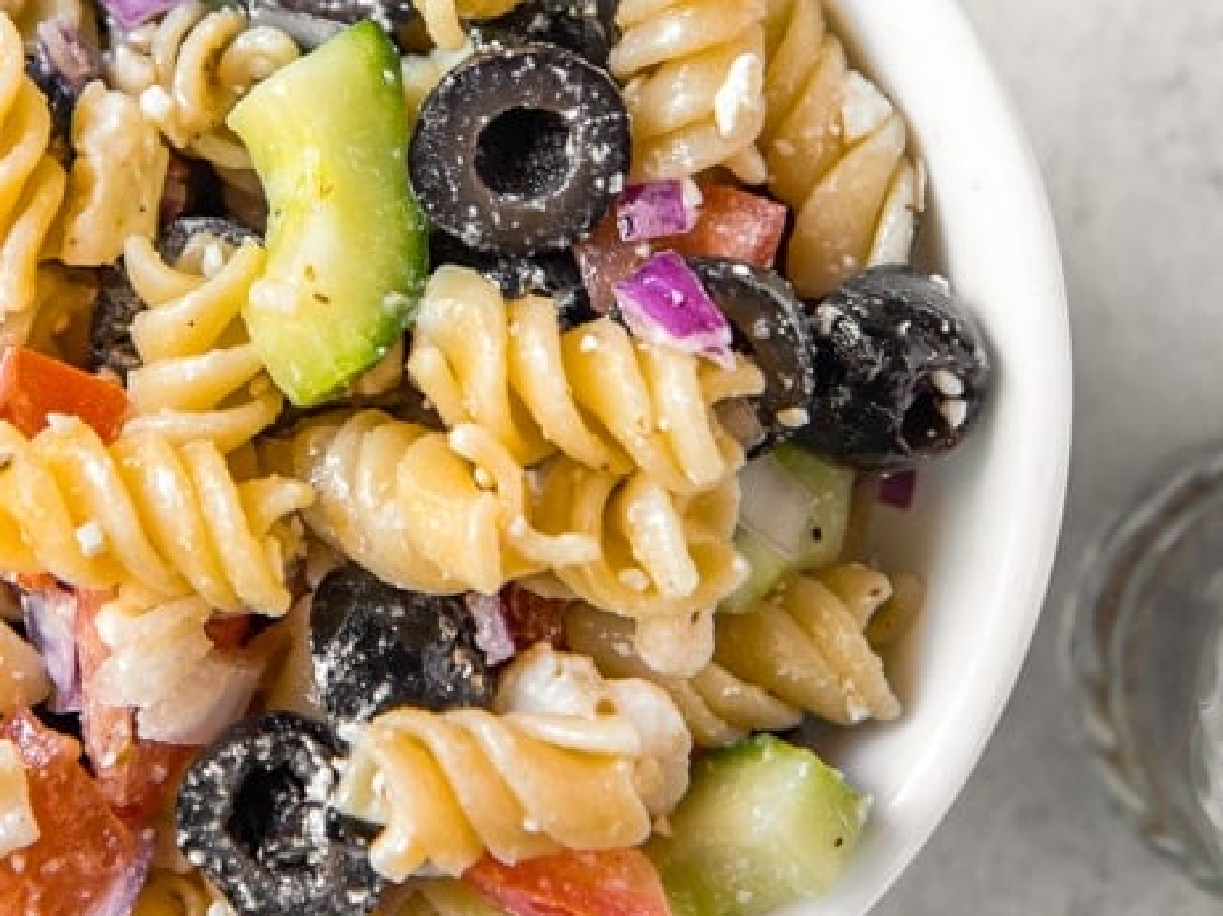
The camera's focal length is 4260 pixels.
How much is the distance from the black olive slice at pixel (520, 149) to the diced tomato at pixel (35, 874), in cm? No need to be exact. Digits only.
8
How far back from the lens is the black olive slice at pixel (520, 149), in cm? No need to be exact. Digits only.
37
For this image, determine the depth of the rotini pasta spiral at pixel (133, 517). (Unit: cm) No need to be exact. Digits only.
37
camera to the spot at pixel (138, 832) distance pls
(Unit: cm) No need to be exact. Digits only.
38
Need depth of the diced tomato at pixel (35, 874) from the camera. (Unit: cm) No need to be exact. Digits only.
37
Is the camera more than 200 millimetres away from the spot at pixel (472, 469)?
Yes
